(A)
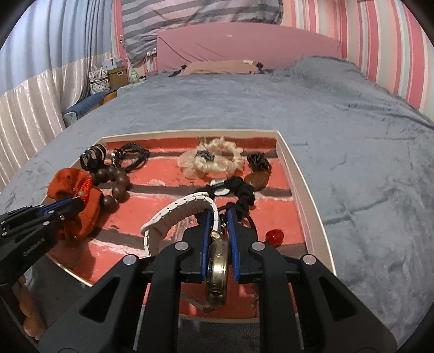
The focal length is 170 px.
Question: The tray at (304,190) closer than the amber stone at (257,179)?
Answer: Yes

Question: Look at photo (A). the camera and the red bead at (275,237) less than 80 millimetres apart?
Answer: No

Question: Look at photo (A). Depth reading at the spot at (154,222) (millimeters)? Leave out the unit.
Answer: 113

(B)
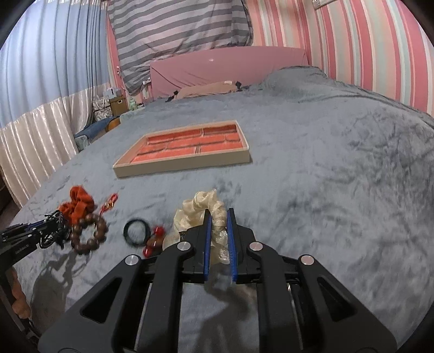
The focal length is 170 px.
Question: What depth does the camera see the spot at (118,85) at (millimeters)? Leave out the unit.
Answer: 1929

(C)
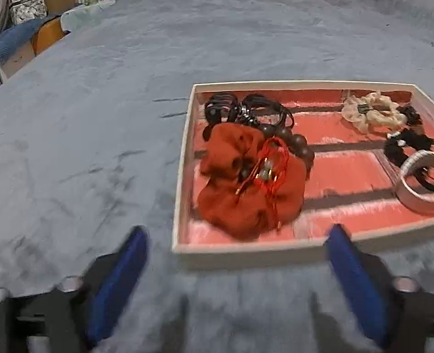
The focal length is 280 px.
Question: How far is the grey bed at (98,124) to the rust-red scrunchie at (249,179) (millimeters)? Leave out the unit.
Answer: 241

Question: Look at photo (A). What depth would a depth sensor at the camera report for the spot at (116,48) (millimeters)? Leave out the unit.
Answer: 1433

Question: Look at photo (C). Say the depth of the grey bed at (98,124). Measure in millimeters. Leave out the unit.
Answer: 356

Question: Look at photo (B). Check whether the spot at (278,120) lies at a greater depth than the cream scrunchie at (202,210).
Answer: Yes

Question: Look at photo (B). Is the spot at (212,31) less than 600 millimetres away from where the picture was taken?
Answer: No

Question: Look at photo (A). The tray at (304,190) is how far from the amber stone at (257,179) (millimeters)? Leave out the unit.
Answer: 60

